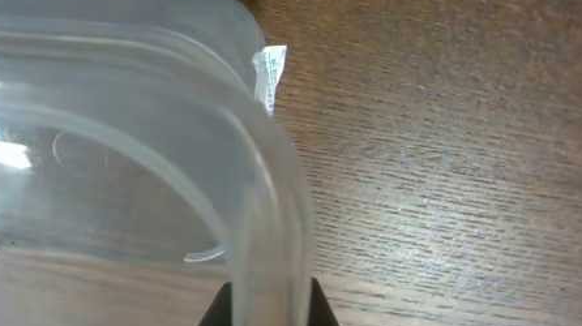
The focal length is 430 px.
Operator: What's the distance between the gripper's fingertips and the container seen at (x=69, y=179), in cm? Format: JSON
Robot: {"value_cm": 10.2}
